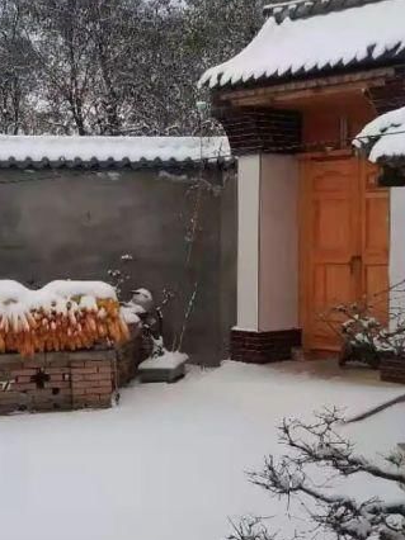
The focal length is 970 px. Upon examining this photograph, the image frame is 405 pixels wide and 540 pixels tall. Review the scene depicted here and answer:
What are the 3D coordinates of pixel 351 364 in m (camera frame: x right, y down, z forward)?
(1.59, 1.02, 10.65)

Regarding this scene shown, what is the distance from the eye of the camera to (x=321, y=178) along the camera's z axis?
1150cm

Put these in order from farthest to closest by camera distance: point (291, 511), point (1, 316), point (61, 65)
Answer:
point (61, 65)
point (1, 316)
point (291, 511)

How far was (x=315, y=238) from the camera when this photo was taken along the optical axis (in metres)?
11.6

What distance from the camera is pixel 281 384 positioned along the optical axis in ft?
32.7

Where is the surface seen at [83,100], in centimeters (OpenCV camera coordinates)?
(-266, -377, 2157)

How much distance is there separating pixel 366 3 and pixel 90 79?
1142cm

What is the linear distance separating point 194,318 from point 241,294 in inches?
31.5

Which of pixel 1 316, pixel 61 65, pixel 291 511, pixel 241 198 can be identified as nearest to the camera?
pixel 291 511

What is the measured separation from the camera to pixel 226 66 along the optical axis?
35.9 ft

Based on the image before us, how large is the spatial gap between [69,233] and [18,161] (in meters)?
1.03

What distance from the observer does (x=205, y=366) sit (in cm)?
1163

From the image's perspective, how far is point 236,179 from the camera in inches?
459

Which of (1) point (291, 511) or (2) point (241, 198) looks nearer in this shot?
(1) point (291, 511)

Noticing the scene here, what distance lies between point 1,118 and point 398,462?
20.0 m

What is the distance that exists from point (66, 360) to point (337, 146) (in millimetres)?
4078

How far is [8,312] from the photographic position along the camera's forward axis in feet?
30.1

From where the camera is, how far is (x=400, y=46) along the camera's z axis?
9395 millimetres

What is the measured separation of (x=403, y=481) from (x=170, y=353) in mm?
8378

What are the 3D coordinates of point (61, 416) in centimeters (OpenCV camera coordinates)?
(-131, 136, 891)

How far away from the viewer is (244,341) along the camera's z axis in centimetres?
1114

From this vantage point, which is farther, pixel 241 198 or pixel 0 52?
pixel 0 52

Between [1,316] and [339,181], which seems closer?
[1,316]
